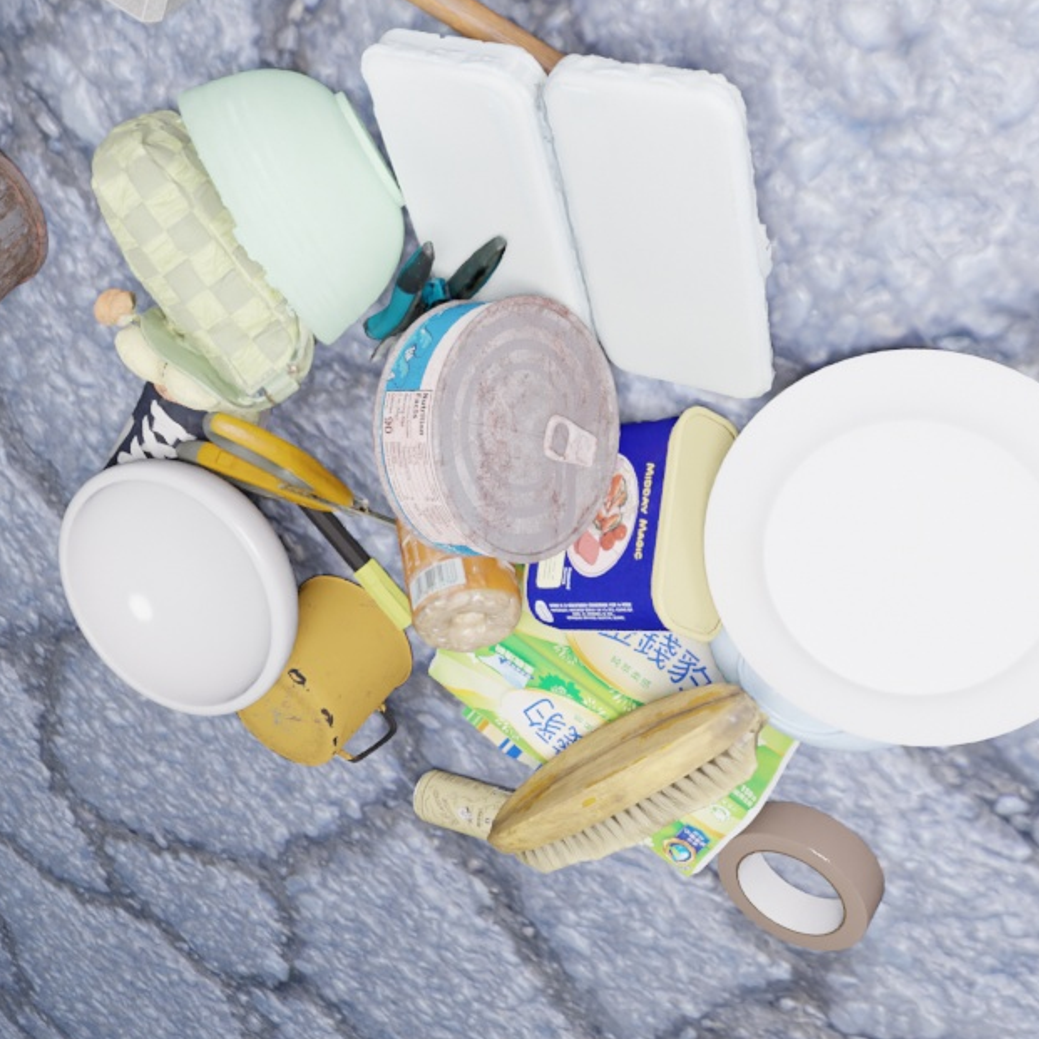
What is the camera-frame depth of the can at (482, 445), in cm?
75.9
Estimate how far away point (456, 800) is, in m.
1.07
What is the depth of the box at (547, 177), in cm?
73.4
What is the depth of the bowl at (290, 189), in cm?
79.9
